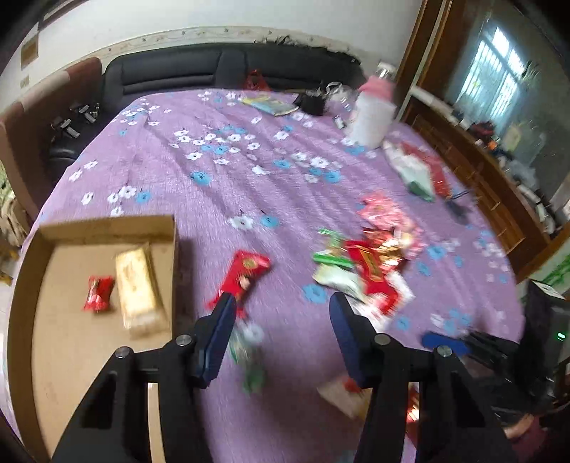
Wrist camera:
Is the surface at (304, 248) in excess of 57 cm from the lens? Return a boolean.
false
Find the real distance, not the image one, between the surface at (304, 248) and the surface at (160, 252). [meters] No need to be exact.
Around 0.15 m, point to point.
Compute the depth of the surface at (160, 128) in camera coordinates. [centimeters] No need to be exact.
Its depth is about 34 cm.
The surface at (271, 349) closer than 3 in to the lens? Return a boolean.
false
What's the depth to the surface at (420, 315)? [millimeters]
It's roughly 209 mm from the lens.
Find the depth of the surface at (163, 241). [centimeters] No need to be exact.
Looks like 20 cm.
